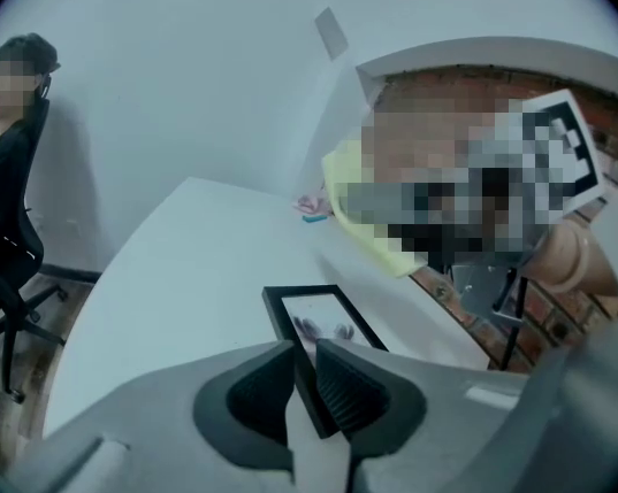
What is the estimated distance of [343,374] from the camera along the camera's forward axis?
73mm

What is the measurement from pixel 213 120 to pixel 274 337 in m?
0.792

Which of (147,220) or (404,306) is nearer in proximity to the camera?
(147,220)

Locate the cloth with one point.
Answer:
[379,249]

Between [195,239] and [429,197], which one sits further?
[195,239]

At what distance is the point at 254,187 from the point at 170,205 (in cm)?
44.4

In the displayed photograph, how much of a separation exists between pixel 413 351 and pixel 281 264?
22.7 centimetres

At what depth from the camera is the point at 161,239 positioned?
0.655ft

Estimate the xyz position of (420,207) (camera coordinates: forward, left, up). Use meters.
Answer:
(0.105, -0.075, 0.027)

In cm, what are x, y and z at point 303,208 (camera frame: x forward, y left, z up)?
(62.6, 2.1, 13.9)

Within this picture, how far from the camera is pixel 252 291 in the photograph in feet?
0.622

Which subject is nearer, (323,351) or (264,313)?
(323,351)

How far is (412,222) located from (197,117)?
820mm

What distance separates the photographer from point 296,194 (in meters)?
0.767

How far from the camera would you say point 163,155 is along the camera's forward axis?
1.779 feet

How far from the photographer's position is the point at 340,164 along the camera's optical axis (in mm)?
157

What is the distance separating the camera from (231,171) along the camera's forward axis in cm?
65.4

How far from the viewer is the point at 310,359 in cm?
13.1
